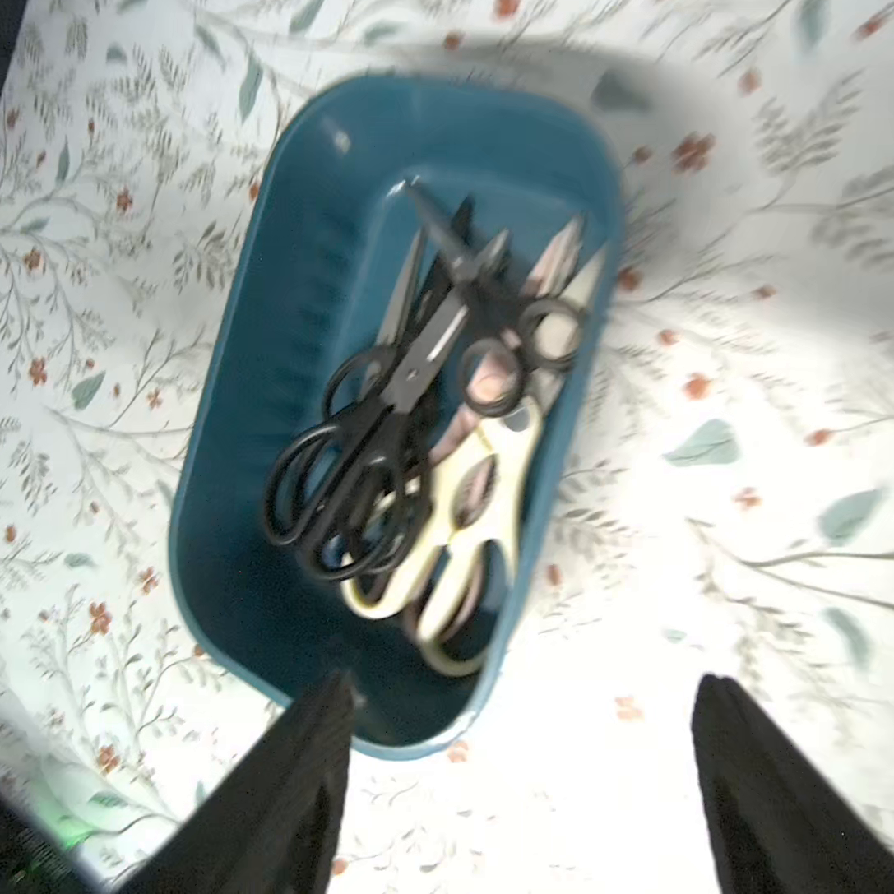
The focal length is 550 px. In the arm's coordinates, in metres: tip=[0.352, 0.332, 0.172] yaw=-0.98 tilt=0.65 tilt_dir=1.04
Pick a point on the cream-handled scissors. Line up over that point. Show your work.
Cream-handled scissors: at (500, 443)
Spot straight below the gripper: (645, 553)
Offset right in the picture ≈ -0.063 m
Offset up in the picture ≈ 0.045 m
Picture right, in the arm's axes = (cos(yaw), sin(yaw)) = (cos(-0.98), sin(-0.98)) = (0.557, -0.830)
Picture up, in the arm's axes = (-sin(yaw), cos(yaw)) = (0.830, 0.557)
Move = offset right × picture right + offset up × picture up = -0.063 × (0.557, -0.830) + 0.045 × (0.830, 0.557) = (0.002, 0.077) m
Goal = tip + move = (0.352, 0.332) + (0.002, 0.077) = (0.354, 0.409) m
Distance to move = √(0.002² + 0.077²) = 0.077 m
Lined up to begin with (within 0.02 m)? 0.077 ≥ 0.02, so no
